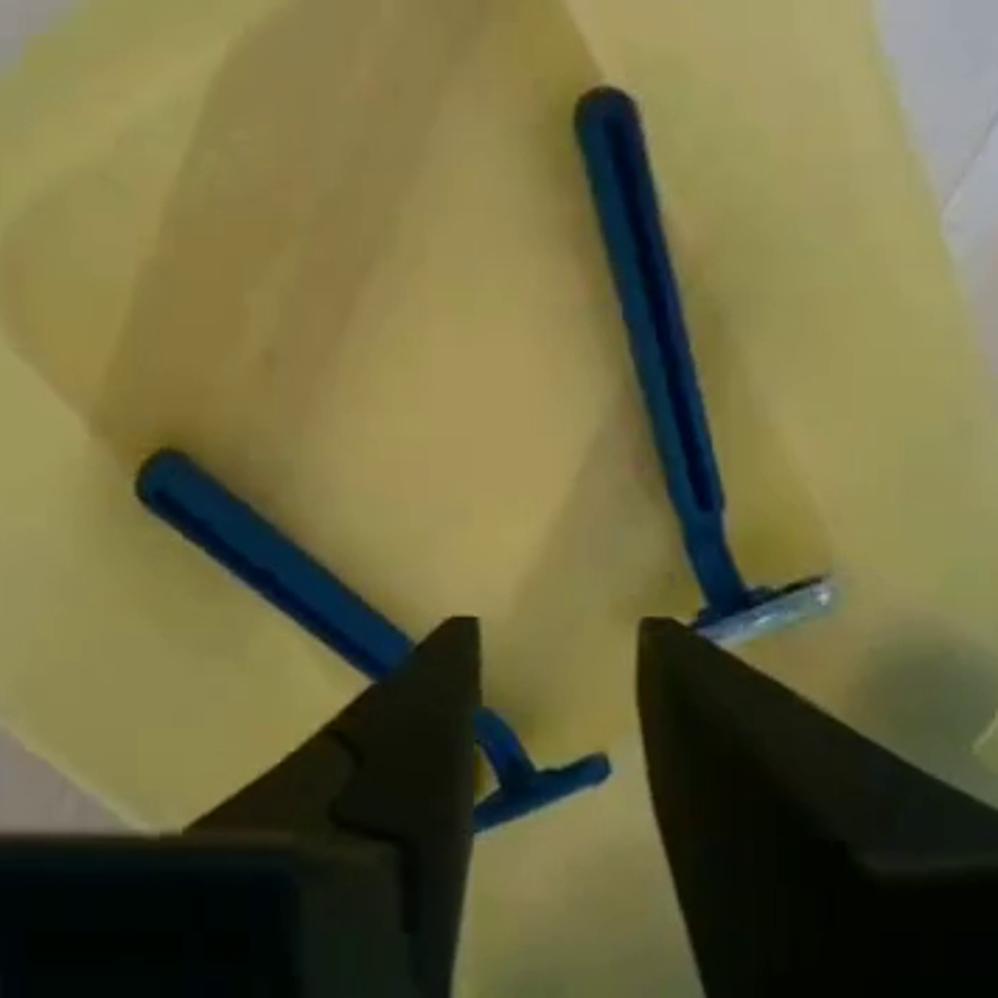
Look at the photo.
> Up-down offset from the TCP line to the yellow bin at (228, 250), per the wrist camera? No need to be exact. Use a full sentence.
For the arm to point straight at the yellow bin, its up/down shift in the gripper's own frame is 4 cm up.
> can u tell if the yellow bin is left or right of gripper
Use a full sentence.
Relative to the end effector, the yellow bin falls on the left.
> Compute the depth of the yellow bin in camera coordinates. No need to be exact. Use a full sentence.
The yellow bin has a depth from the camera of 15 cm.
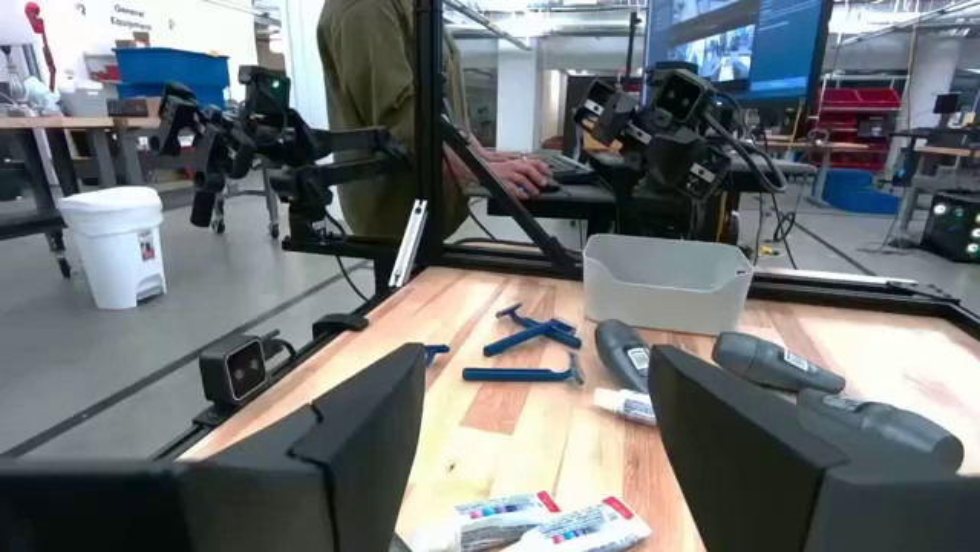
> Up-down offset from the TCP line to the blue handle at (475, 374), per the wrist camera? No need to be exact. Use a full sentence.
For the arm to point straight at the blue handle at (475, 374), its up/down shift in the gripper's own frame is 20 cm down.
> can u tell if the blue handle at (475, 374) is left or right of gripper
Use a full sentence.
Relative to the end effector, the blue handle at (475, 374) falls on the left.
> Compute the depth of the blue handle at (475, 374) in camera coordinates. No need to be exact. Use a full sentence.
The blue handle at (475, 374) has a depth from the camera of 48 cm.
